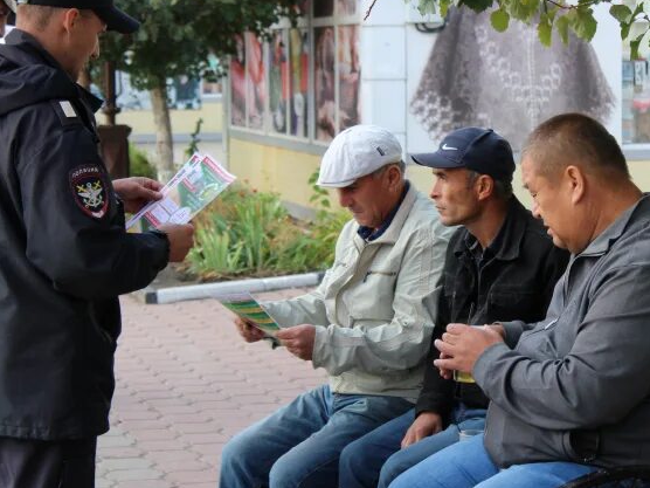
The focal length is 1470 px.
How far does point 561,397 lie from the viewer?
3.48m

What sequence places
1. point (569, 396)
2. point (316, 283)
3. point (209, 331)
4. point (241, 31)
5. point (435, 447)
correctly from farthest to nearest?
point (241, 31)
point (316, 283)
point (209, 331)
point (435, 447)
point (569, 396)

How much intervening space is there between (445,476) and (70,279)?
111 centimetres

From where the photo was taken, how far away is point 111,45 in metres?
13.9

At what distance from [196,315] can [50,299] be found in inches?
292

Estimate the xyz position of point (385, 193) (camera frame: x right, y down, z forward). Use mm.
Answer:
(197, -164, 4788)

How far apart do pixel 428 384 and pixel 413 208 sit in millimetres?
611

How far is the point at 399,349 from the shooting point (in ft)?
15.1

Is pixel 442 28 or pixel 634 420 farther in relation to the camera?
pixel 442 28

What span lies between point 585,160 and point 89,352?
138 cm

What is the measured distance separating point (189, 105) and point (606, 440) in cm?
2944

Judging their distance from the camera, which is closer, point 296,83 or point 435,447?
point 435,447

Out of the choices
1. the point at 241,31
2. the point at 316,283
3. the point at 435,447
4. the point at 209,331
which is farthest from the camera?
the point at 241,31

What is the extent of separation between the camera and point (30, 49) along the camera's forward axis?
3.91 meters

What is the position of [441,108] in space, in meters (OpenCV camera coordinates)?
(1.16, -1.35, 14.57)

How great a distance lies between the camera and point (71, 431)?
12.5 ft

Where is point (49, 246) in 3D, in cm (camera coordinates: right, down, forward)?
(-69, 1, 370)

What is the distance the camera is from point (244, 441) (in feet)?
15.6

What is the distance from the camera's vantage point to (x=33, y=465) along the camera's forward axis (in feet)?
12.6

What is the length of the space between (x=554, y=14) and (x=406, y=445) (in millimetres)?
1469

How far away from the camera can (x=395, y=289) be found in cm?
476

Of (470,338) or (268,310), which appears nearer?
(470,338)

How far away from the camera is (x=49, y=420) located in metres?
3.79
